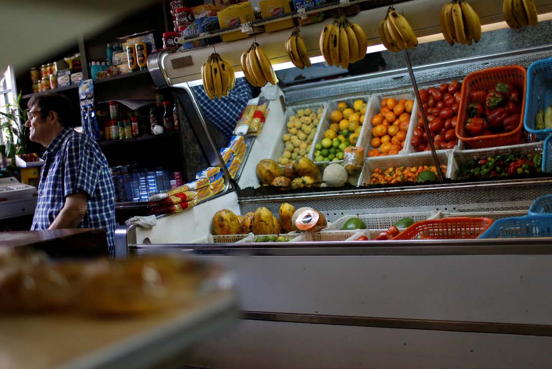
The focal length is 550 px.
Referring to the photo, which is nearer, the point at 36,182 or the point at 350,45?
the point at 350,45

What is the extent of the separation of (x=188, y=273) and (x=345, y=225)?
11.2ft

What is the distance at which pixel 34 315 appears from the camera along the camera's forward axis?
389mm

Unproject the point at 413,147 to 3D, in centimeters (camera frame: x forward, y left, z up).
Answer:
(422, -105, 29)

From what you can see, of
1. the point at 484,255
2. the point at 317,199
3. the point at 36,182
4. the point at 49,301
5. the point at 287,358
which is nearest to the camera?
the point at 49,301

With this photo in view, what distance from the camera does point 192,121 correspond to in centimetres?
459

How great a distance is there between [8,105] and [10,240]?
6.57m

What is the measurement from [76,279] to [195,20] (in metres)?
3.46

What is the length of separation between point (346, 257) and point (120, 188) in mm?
3075

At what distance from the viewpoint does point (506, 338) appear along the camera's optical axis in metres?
2.64

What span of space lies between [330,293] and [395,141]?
1730mm

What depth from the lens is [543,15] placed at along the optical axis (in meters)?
2.96

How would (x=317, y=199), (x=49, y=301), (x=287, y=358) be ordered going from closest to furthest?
1. (x=49, y=301)
2. (x=287, y=358)
3. (x=317, y=199)

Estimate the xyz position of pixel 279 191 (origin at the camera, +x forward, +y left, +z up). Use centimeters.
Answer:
(433, -3, -5)

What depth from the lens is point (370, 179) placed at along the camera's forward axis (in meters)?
4.29

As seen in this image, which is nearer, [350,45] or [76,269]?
[76,269]

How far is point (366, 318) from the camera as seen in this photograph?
294 cm

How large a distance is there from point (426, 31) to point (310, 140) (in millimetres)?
1869

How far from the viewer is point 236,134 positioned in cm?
465

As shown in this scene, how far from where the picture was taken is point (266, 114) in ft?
15.7

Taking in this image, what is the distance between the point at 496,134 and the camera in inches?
150

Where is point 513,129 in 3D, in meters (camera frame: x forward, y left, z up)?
(3.80, -1.65, 0.38)

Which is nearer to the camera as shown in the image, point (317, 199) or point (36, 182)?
point (317, 199)
